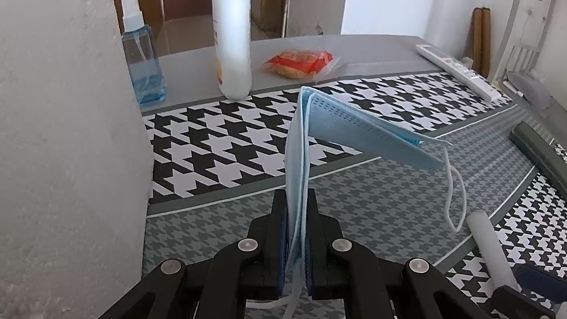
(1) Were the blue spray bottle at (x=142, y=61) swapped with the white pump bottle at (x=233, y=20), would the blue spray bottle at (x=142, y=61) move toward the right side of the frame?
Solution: Yes
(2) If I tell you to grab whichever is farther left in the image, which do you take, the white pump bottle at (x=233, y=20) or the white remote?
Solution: The white pump bottle
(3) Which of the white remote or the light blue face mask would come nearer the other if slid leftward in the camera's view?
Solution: The white remote
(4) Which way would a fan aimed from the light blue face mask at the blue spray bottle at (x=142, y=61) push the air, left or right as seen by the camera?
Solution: Left
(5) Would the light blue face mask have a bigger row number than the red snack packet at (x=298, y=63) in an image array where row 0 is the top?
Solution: Yes
